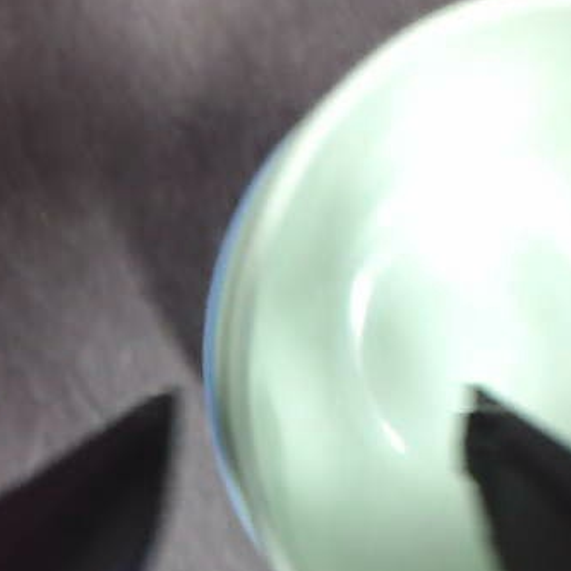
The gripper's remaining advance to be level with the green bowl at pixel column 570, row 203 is 98 millimetres.
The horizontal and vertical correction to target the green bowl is 71 millimetres to the right and 8 millimetres up.
